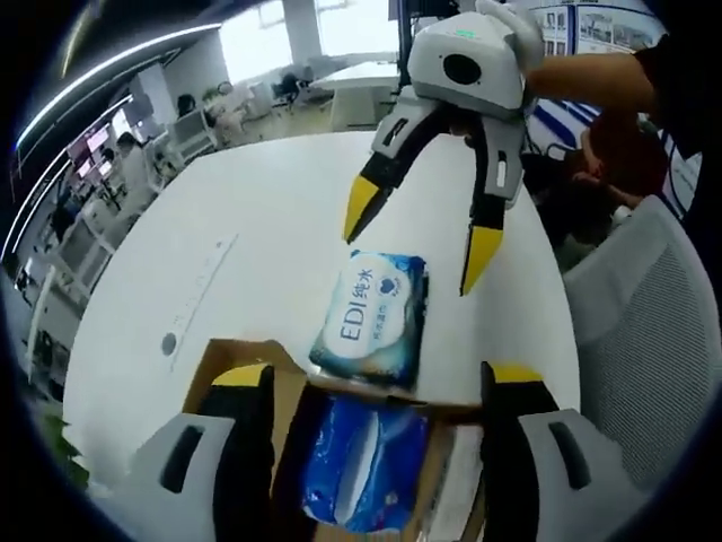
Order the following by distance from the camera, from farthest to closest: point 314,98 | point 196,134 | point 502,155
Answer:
point 314,98 → point 196,134 → point 502,155

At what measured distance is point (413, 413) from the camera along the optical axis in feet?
0.541

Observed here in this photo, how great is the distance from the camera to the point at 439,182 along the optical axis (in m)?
0.444

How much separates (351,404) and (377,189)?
0.171 m

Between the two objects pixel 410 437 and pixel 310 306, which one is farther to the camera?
pixel 310 306

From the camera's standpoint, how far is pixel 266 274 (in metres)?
0.337

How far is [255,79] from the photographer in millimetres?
3205

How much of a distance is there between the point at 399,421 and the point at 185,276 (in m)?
0.431

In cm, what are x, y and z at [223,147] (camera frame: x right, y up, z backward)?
(-186.9, 145.0, -235.9)

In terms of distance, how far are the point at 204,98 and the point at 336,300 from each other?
4.876m

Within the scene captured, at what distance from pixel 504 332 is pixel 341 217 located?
0.307m

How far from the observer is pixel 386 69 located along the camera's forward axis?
1.838 m

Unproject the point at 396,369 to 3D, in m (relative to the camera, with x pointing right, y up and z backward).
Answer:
(0.022, -0.094, -0.194)

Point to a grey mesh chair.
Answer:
(642, 316)

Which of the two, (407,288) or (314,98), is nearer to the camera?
(407,288)

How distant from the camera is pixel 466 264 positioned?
14.7 cm

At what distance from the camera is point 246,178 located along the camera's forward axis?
54.0 cm

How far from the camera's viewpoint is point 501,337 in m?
0.249

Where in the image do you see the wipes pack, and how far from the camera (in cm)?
(373, 313), 21.3 cm
